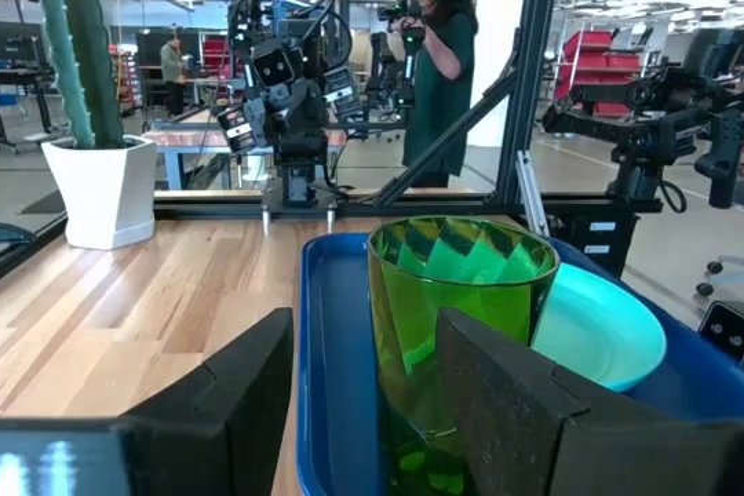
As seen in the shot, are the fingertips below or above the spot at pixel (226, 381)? above
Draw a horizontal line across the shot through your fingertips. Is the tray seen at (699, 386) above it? no
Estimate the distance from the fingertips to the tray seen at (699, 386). ~391 millimetres
